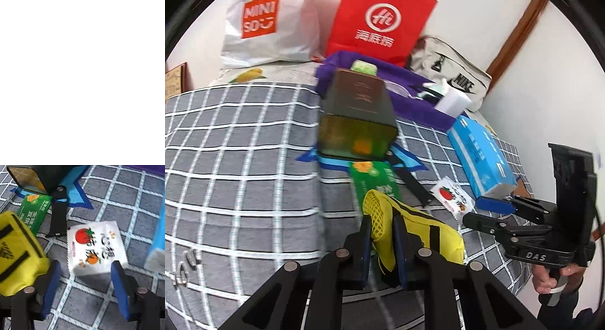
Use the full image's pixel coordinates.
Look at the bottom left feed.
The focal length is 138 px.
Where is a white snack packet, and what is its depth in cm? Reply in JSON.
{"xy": [96, 246], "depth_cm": 15.0}
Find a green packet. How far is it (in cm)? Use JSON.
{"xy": [33, 210], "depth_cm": 19.5}
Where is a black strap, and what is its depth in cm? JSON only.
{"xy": [58, 215], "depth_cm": 18.6}
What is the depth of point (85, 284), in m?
0.14
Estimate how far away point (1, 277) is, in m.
0.13
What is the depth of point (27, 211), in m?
0.20
